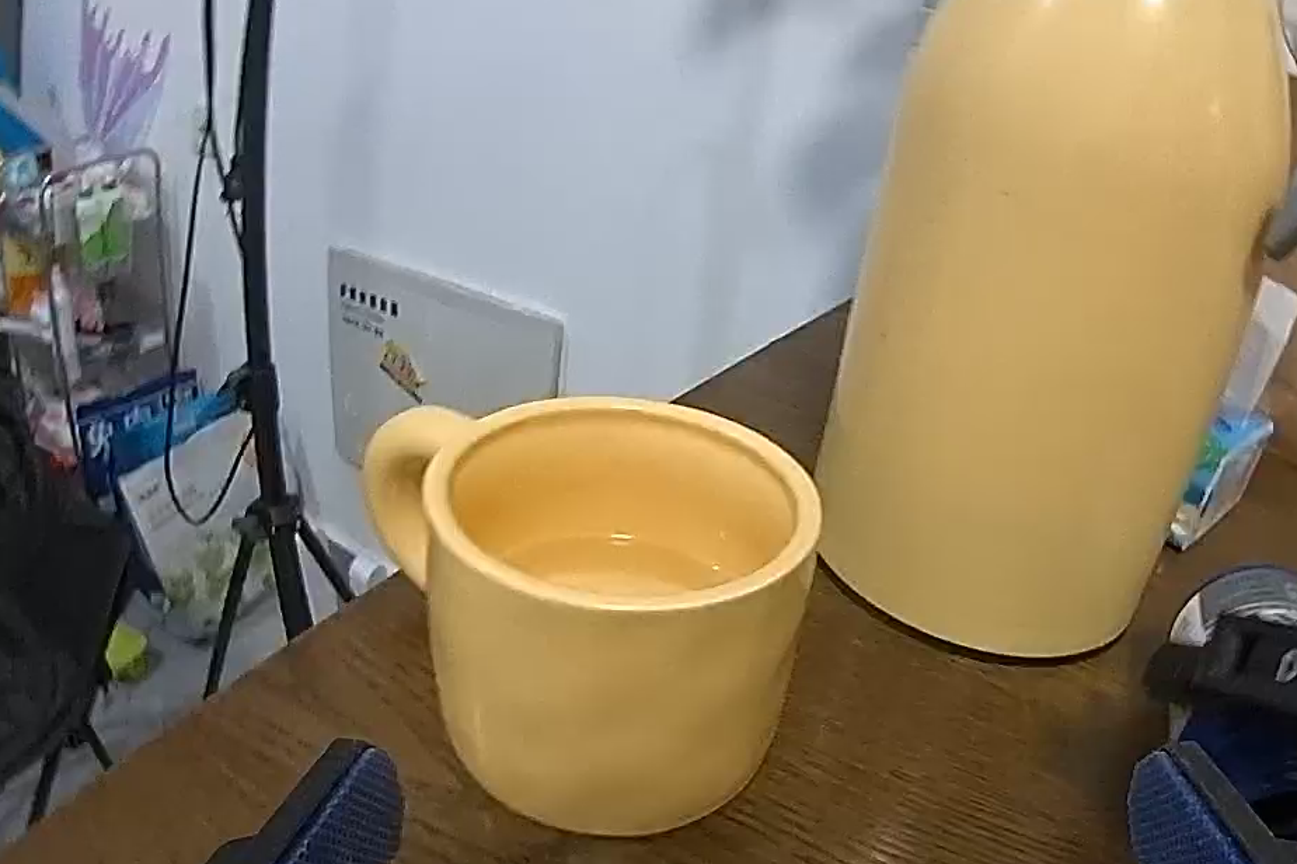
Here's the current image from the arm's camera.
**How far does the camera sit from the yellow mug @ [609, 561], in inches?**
It's 9.4 inches away.

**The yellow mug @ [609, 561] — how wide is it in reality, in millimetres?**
Somewhere near 83 millimetres.

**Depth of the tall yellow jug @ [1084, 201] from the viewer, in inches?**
8.4 inches.

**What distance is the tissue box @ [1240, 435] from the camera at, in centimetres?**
About 37.6 centimetres.

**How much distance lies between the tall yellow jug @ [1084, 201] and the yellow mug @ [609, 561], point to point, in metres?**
About 0.166 metres, straight-line.

